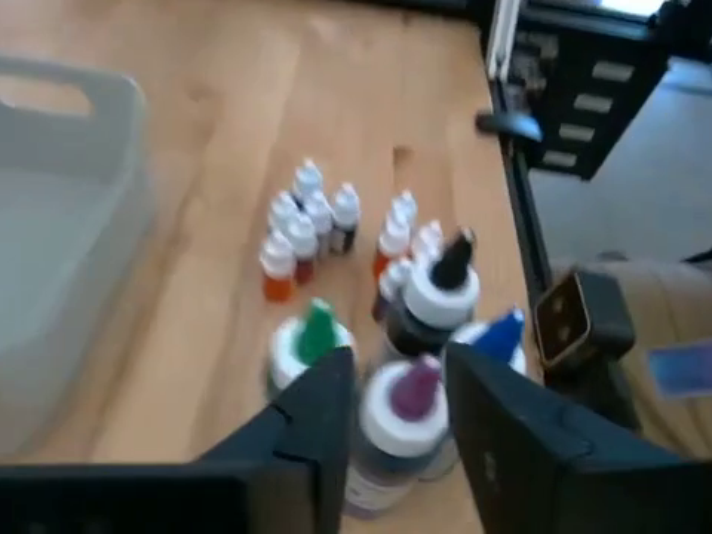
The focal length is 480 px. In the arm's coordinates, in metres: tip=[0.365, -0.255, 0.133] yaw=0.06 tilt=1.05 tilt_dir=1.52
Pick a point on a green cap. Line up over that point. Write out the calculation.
Green cap: at (319, 335)
Where the gripper would land: (315, 508)
Gap right in the image ≈ -0.014 m
Gap up in the image ≈ 0.021 m
Image right, in the arm's axes = (cos(yaw), sin(yaw)) = (cos(0.06), sin(0.06)) = (0.998, 0.060)
Image up, in the arm's axes = (-sin(yaw), cos(yaw)) = (-0.060, 0.998)
Move = gap right · image right + gap up · image up = -0.014 · (0.998, 0.060) + 0.021 · (-0.060, 0.998) = (-0.015, 0.020) m
Goal = tip + move = (0.365, -0.255) + (-0.015, 0.020) = (0.350, -0.235) m
Distance to move = √((-0.015)² + 0.020²) = 0.025 m
Lined up before the move (within 0.02 m)? 0.025 ≥ 0.02, so no
